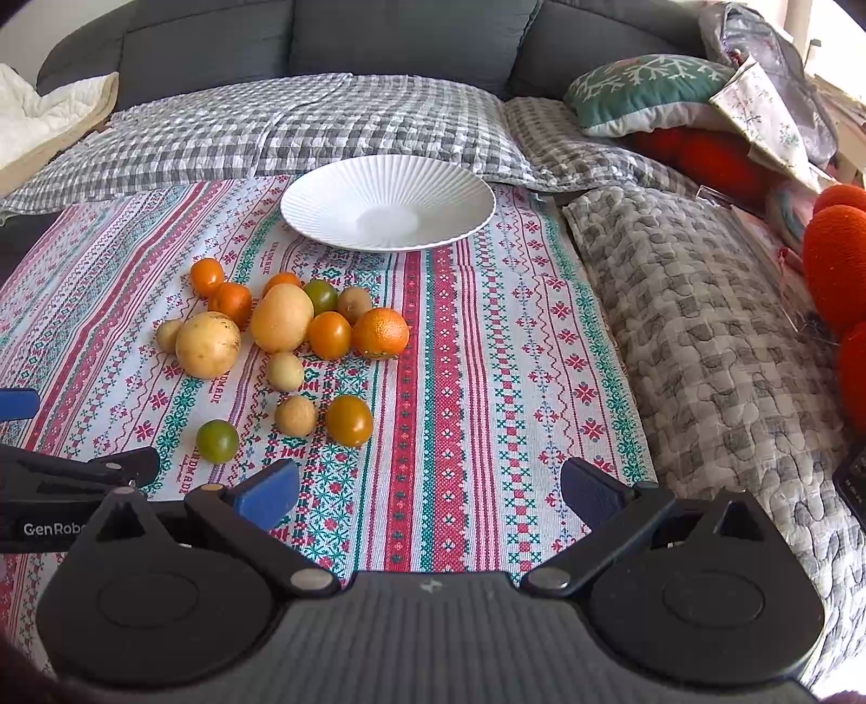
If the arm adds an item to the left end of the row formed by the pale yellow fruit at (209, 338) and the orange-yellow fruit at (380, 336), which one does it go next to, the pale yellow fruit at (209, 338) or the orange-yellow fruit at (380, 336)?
the pale yellow fruit
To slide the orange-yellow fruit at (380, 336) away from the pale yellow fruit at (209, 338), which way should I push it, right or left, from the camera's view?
right
